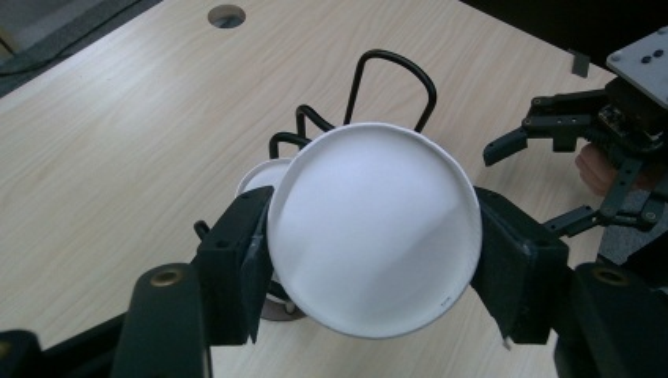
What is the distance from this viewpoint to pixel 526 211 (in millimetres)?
351

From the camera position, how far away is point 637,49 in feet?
0.742

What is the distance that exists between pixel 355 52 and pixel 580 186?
0.305 metres

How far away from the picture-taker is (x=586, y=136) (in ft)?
0.903

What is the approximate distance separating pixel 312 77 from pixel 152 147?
195mm

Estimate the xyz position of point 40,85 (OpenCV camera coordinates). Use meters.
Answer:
(-0.321, -0.113, 0.370)

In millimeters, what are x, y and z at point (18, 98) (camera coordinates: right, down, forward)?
(-336, -97, 360)

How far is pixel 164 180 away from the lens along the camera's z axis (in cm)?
33.2

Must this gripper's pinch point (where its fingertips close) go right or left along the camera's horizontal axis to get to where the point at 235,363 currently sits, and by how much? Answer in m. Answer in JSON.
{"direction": "left", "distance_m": 0.087}

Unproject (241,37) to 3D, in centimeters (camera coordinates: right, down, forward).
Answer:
(-11.7, -19.3, 43.1)

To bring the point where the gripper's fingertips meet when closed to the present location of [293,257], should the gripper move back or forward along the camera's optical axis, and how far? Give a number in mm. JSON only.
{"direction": "back", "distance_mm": 32}

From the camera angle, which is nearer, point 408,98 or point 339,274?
point 339,274

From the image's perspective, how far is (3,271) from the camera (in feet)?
0.926

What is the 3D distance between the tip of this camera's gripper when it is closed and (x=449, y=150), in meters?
0.294

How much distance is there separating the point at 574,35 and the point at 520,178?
0.398 m

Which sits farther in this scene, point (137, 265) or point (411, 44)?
point (411, 44)

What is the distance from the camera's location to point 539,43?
47.8 centimetres

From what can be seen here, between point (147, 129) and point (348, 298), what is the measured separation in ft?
1.154

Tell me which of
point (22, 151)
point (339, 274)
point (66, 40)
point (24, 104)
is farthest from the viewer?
point (66, 40)

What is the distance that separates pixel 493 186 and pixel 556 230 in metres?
0.121

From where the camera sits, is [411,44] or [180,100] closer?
[180,100]

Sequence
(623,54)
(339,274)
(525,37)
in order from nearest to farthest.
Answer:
(339,274) < (623,54) < (525,37)

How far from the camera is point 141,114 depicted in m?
0.365

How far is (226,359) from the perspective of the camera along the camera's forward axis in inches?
10.51

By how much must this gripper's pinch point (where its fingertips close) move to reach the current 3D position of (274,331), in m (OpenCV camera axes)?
(-0.058, 0.109, 0.166)

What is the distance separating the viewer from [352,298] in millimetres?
80
